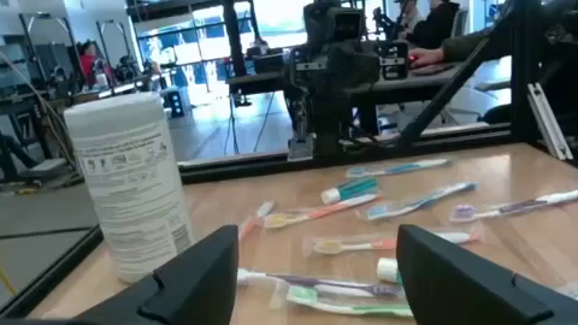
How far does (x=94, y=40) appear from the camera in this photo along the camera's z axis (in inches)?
204.13

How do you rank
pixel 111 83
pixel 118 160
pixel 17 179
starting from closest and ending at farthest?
pixel 118 160, pixel 17 179, pixel 111 83

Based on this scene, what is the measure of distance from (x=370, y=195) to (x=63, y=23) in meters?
5.57

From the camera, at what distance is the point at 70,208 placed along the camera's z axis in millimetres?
3311

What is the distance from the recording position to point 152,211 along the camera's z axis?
1.450 ft

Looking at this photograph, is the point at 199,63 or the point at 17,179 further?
the point at 199,63

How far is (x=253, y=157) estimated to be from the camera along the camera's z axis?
2.776 ft

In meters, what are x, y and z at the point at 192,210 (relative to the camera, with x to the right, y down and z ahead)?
(-0.165, 0.081, 0.658)

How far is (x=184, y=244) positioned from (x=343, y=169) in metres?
0.35

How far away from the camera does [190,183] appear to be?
0.80 meters

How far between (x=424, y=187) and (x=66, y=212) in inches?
133.21

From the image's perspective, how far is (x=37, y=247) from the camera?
2.67 m

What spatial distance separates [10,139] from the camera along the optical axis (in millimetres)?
4172

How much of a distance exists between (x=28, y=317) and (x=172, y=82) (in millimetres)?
5090

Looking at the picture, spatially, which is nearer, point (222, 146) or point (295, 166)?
point (295, 166)

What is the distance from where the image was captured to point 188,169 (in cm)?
83.9

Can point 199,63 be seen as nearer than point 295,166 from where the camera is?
No

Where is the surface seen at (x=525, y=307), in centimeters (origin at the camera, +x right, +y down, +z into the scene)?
(3.8, 2.3, 6.2)

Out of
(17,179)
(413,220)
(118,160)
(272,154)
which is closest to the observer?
(118,160)

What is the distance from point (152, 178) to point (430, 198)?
14.63 inches

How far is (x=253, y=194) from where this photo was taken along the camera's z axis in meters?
0.68

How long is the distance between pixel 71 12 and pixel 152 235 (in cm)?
579.9

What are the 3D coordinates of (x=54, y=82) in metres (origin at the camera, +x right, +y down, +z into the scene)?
(-2.643, -0.904, 4.324)
